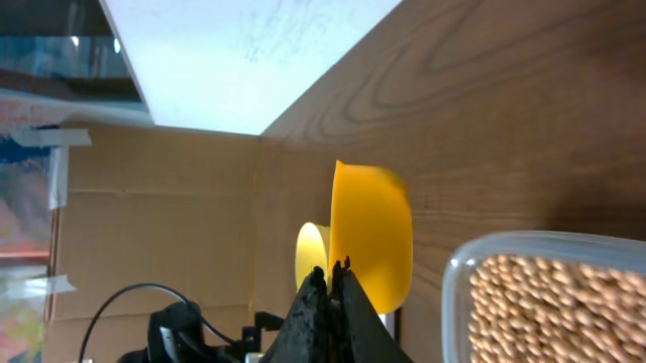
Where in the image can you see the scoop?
(372, 242)

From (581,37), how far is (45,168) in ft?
4.057

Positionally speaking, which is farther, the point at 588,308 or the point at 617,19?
the point at 617,19

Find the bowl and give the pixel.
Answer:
[312, 251]

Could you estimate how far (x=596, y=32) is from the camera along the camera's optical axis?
0.687ft

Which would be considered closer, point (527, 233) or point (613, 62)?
point (527, 233)

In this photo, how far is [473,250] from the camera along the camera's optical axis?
0.204m

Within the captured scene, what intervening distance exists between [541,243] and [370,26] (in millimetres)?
400

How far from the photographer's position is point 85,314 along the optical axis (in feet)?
3.234

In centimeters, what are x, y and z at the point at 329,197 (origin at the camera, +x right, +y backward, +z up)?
(1.7, -58.3, -3.1)

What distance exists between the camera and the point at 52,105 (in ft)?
3.051

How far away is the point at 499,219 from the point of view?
0.876ft

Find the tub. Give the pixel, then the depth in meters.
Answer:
[474, 256], 0.209 meters

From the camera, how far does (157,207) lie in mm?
1068

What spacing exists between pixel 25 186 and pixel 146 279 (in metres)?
0.438

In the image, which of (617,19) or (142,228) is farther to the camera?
(142,228)

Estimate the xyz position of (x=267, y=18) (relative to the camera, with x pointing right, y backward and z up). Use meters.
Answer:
(-0.074, -0.465, 0.230)

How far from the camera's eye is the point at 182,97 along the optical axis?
2.692ft

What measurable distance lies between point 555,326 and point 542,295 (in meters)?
0.015

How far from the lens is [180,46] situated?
0.558 m
